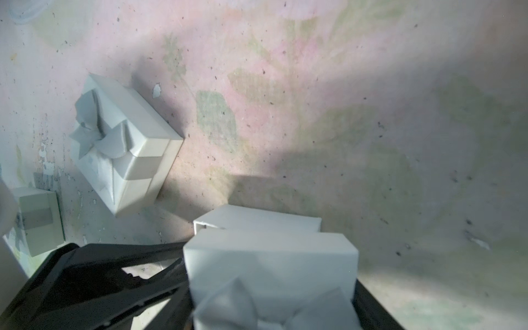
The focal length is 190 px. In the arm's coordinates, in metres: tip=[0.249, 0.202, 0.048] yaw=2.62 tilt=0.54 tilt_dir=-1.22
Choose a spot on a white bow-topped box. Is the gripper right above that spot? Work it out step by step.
White bow-topped box: at (122, 148)
Going straight down, the gripper lands at: (289, 244)
Offset right in the picture: about -0.100 m
Offset up in the picture: about 0.060 m
Picture right, in the arm's axes = (cos(yaw), sin(yaw)) = (cos(2.62), sin(2.62)) = (-0.867, 0.498)
Picture up, in the arm's axes = (-sin(yaw), cos(yaw)) = (-0.498, -0.867)
Move = offset right * picture right + offset up * picture up = -0.100 * (-0.867, 0.498) + 0.060 * (-0.498, -0.867) = (0.057, -0.102) m
New position = tip + move = (0.249, 0.202) + (0.057, -0.102) = (0.306, 0.100) m
Distance to move = sqrt(0.057^2 + (-0.102)^2) = 0.117 m
Lined up (within 0.02 m)? 0.117 >= 0.02, so no
